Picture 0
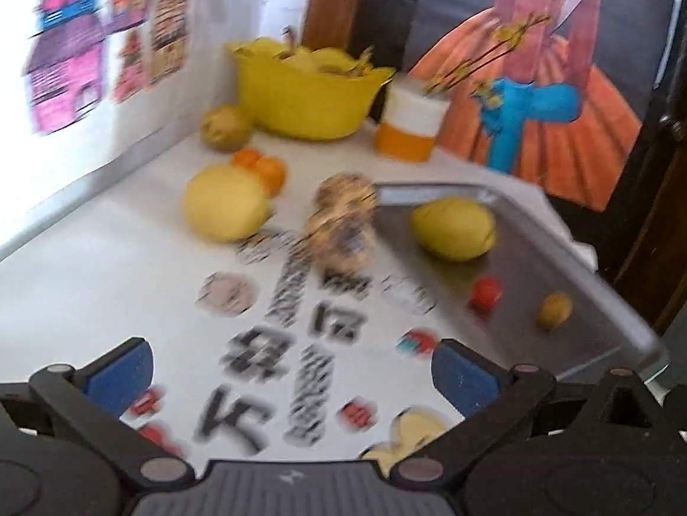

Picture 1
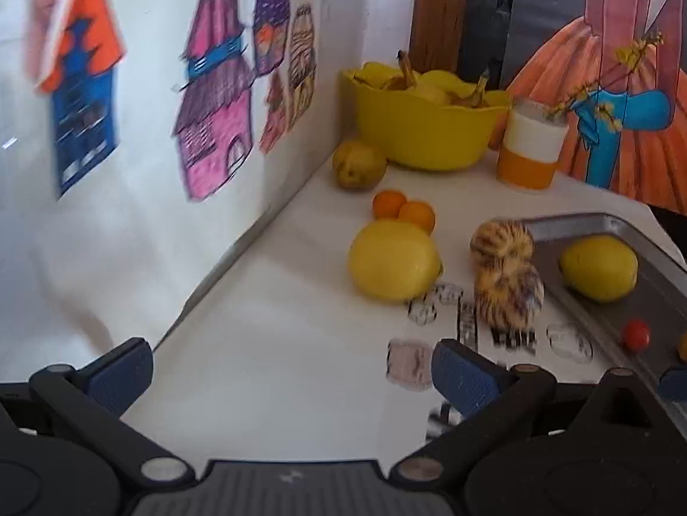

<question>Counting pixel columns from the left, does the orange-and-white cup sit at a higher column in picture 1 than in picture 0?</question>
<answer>yes</answer>
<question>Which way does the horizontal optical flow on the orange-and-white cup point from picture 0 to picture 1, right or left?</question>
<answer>right</answer>
